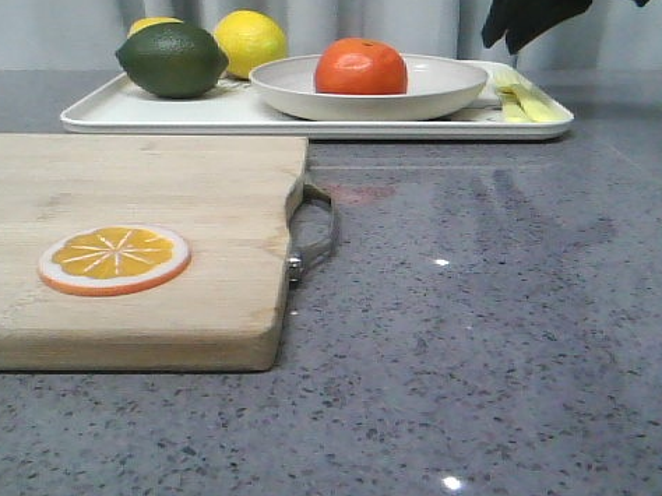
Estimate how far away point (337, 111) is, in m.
0.493
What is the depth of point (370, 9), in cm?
78.1
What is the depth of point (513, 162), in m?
0.486
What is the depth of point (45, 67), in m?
0.753
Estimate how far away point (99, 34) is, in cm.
73.5
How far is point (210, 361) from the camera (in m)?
0.228
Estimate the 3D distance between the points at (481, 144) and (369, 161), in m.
0.079
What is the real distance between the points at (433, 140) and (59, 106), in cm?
48.0
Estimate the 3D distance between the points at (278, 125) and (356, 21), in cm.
38.8
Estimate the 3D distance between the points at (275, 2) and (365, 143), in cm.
42.2
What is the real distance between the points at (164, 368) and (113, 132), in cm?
29.5
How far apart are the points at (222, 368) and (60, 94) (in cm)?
63.3
